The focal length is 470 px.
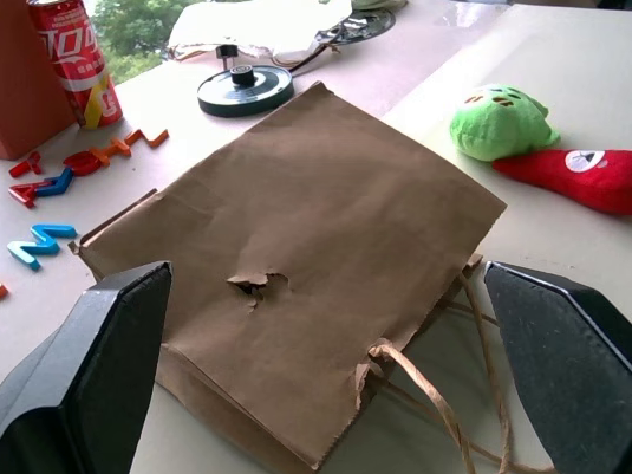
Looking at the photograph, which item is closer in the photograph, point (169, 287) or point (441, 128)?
point (169, 287)

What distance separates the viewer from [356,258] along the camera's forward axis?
0.787 ft

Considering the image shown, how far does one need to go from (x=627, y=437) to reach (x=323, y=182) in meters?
0.211

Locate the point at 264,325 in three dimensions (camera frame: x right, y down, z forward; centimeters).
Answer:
(-2.4, 4.1, 21.2)

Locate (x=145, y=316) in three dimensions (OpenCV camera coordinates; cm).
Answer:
(-3.1, 1.5, 8.3)

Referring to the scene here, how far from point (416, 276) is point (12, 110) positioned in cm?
47.4

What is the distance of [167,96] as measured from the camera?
1.956 feet

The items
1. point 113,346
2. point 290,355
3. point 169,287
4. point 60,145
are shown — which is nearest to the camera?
point 113,346

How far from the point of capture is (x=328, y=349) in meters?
0.210

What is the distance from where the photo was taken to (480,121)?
14.71 inches

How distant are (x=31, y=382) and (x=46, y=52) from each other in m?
0.546

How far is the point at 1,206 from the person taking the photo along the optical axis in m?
0.438

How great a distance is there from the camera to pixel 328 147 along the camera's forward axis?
0.280 meters

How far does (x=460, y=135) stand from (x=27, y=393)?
37.8 cm

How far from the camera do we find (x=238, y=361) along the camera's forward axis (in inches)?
7.83

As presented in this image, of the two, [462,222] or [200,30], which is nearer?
[462,222]

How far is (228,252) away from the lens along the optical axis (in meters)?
0.229

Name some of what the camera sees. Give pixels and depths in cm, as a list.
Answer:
- red toy (586,176): 33.9 cm
- green toy (499,122): 37.0 cm
- bag (304,265): 23.2 cm
